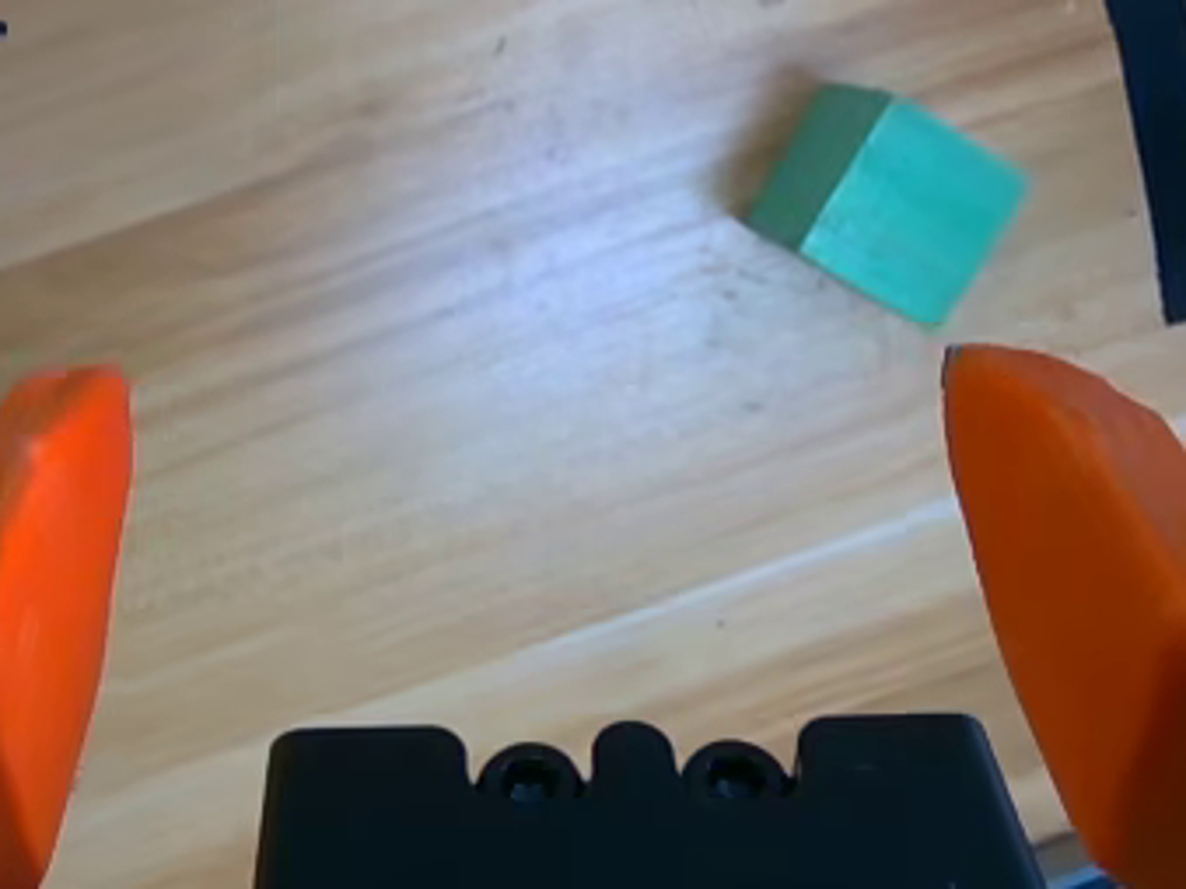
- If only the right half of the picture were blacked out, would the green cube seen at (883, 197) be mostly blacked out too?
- yes
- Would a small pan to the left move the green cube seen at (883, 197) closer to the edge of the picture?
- yes
